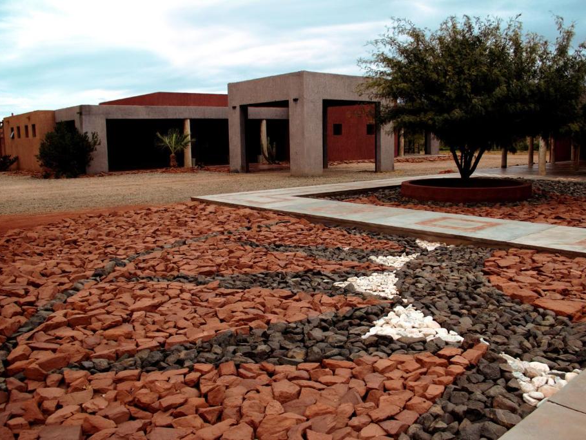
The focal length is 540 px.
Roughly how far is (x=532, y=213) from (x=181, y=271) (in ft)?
18.3

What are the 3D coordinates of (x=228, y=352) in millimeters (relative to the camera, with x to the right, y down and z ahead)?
(-374, 769, 3164)

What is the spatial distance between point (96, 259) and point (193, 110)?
17856mm

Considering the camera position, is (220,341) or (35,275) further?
(35,275)

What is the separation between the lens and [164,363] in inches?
120

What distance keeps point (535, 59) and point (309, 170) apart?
8559 millimetres

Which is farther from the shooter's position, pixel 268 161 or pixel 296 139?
pixel 268 161

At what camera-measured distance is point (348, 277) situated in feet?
16.1

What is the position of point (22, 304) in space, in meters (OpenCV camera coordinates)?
(-2.02, 0.63, 4.10)

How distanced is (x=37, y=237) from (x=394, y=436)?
590 cm

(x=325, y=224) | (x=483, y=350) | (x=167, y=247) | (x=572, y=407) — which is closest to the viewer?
(x=572, y=407)

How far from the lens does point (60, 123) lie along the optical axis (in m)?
20.2

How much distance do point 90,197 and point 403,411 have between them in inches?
429

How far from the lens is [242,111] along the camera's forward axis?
63.8 feet

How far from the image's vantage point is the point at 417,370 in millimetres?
2895

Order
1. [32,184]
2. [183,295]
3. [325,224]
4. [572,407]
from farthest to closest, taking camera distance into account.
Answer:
[32,184] > [325,224] > [183,295] > [572,407]

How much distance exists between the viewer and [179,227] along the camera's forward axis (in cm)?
743

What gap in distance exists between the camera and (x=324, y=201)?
9173 millimetres

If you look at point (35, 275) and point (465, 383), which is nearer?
point (465, 383)

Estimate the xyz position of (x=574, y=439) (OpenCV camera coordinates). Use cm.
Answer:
(109, 85, 209)

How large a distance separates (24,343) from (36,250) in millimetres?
3221

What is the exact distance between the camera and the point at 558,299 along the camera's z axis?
4.07 m

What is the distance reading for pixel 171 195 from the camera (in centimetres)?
1193
